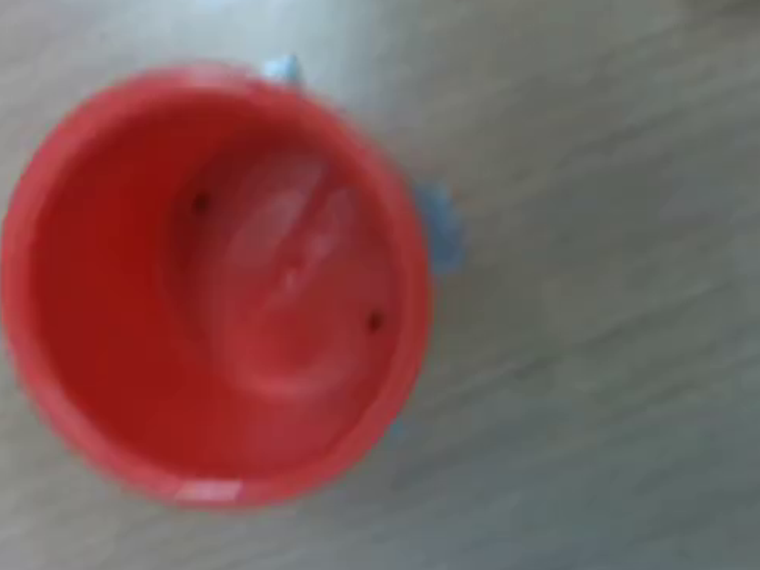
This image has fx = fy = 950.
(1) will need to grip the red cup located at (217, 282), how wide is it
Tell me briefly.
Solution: About 9.5 centimeters.
